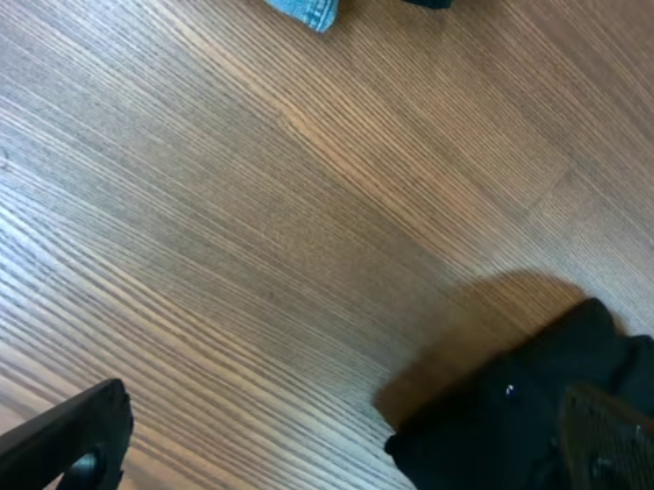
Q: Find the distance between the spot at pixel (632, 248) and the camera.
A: 31 centimeters
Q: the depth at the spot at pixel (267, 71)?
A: 24 centimeters
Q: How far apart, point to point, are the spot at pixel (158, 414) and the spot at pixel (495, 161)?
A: 27 centimeters
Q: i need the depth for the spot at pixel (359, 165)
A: 26 centimeters
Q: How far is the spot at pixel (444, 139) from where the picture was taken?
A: 26 centimeters
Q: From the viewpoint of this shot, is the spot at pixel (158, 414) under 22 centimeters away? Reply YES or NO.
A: NO
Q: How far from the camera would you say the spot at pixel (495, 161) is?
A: 27 centimeters
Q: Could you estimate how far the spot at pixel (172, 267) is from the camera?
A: 26 centimeters
